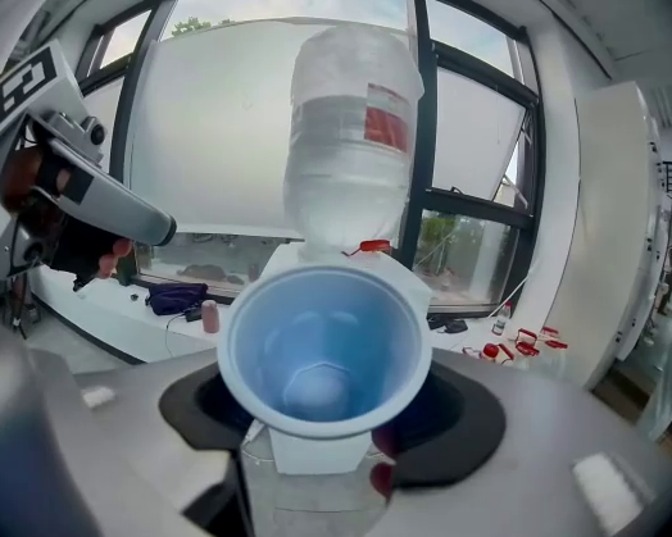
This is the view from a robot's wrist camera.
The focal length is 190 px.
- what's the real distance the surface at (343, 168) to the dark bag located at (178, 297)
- Roughly 99.3 centimeters.
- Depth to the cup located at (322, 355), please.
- It's roughly 11.6 centimeters from the lens.
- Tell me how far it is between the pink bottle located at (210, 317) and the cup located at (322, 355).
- approx 82.8 centimeters
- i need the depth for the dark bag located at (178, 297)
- 79.7 centimeters or so.
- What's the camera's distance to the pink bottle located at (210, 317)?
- About 73.8 centimeters.
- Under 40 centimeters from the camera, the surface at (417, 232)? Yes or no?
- no
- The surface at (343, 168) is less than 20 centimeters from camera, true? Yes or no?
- no
